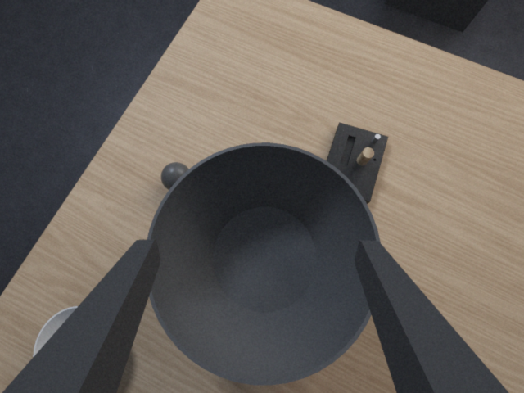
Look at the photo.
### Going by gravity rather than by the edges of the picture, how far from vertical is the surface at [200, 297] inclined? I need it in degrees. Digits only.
29

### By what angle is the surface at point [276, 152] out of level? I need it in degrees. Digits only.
82

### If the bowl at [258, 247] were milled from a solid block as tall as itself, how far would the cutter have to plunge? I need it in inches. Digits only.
4

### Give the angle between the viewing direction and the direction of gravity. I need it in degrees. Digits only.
14

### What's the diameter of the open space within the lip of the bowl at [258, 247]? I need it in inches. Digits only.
9

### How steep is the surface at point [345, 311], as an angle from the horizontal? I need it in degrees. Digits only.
71

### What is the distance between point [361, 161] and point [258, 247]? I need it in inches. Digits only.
7

